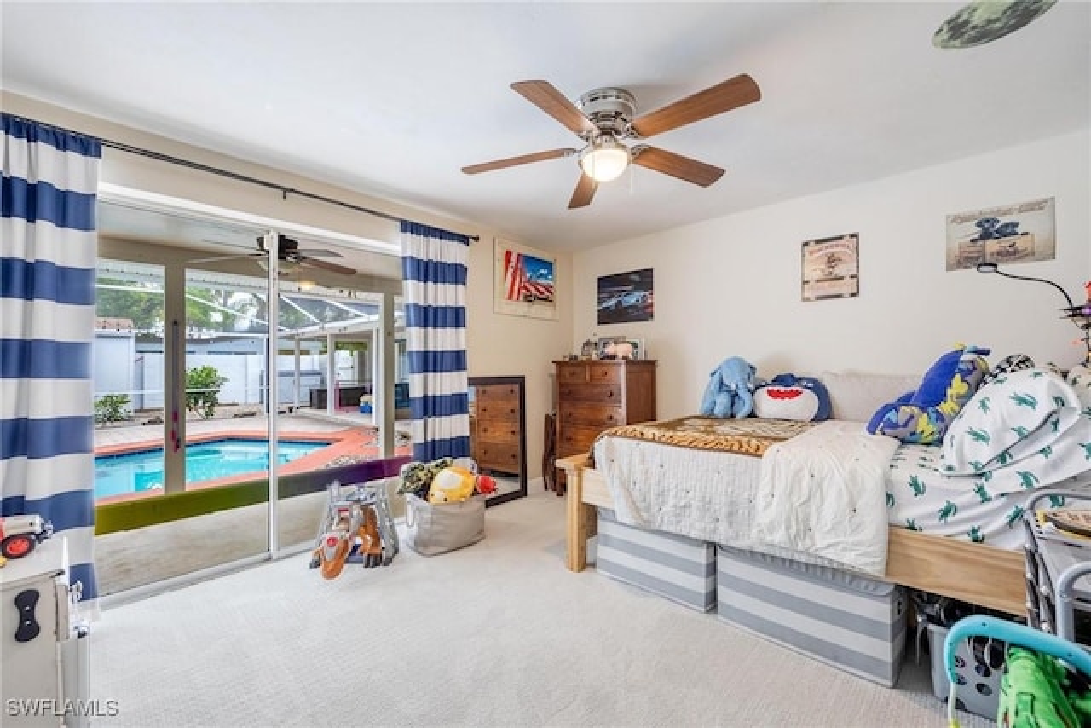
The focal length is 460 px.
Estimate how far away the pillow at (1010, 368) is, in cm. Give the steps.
Edges: (980, 382), (1034, 362)
Actual size ≈ 25.5 cm
Size in the image = sqrt((1034 - 980)^2 + (382 - 362)^2) = 58 px
Depth = focal length * actual size / size in the image = 460 * 25.5 / 58 = 202.2 cm
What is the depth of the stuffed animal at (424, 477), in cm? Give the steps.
Edges: (397, 493), (454, 459)
Actual size ≈ 45.7 cm
Size in the image = sqrt((454 - 397)^2 + (493 - 459)^2) = 66 px
Depth = focal length * actual size / size in the image = 460 * 45.7 / 66 = 318.5 cm
